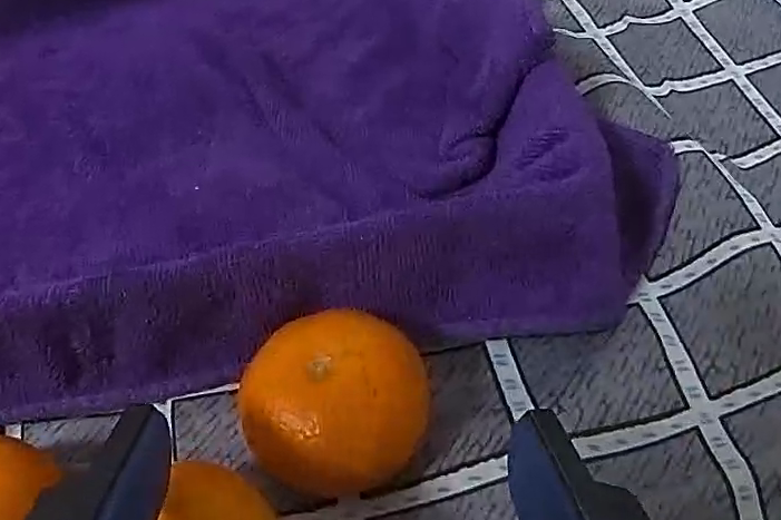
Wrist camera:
Prompt: Would the purple terry towel at 60,187 mostly fit inside a crop of the image's right half?
Response: no

Prompt: Splitting the image down the middle, would the left piece hold less or more of the purple terry towel at 60,187 than the right piece?
Response: more

